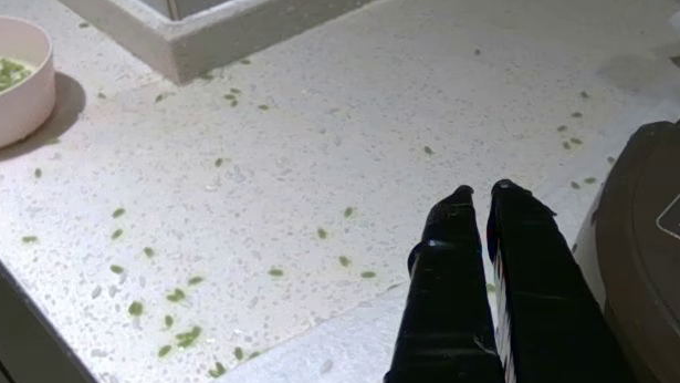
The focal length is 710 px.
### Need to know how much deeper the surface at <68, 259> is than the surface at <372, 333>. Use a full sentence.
The additional distance from the camera to the surface at <68, 259>, beyond the surface at <372, 333>, is 70 mm.

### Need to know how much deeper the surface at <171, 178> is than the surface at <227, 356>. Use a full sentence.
The additional distance from the camera to the surface at <171, 178>, beyond the surface at <227, 356>, is 115 mm.

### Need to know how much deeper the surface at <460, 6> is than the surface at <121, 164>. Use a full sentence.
The additional distance from the camera to the surface at <460, 6>, beyond the surface at <121, 164>, is 153 mm.

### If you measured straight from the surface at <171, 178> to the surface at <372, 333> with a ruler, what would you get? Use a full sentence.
Taking depth into account, the surface at <171, 178> and the surface at <372, 333> are 193 mm apart.

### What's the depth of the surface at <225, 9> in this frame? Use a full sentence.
In this image, the depth of the surface at <225, 9> is roughly 584 mm.

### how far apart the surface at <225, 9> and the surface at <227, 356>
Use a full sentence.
The vector from the surface at <225, 9> to the surface at <227, 356> has a length of 307 mm.

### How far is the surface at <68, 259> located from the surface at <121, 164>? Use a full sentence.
The Euclidean distance from the surface at <68, 259> to the surface at <121, 164> measures 89 mm.

